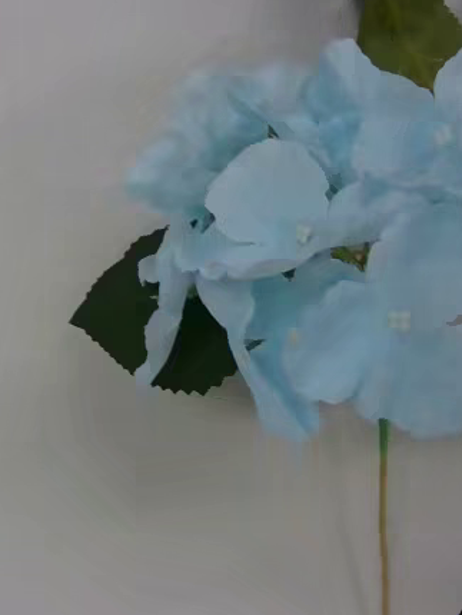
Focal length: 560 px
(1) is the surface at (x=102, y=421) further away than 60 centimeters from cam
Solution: No
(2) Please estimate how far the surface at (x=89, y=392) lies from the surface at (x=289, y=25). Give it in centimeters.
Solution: ~18.2 centimeters
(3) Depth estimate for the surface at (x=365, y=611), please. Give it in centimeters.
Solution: ~26.0 centimeters
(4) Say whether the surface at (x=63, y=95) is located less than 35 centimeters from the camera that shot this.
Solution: Yes
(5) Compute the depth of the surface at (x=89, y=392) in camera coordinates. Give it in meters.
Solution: ~0.259 meters
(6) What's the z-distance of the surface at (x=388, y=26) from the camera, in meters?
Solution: ~0.234 meters
